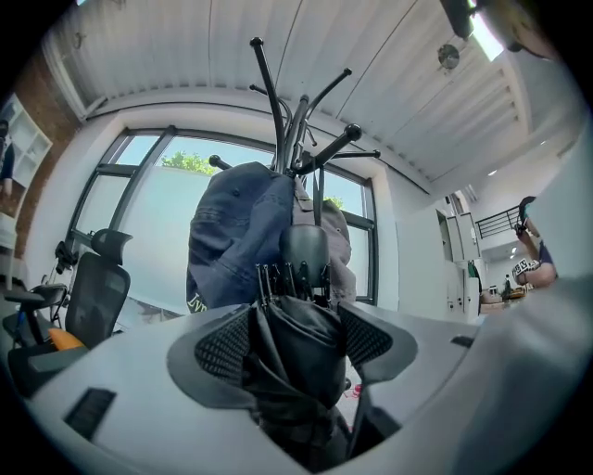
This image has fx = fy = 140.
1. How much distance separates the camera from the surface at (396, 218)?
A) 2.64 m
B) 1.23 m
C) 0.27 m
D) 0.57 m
B
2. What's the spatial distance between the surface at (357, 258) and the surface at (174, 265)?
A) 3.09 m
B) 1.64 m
B
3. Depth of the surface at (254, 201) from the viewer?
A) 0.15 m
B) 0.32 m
A
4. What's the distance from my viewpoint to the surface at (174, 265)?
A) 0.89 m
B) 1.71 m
A
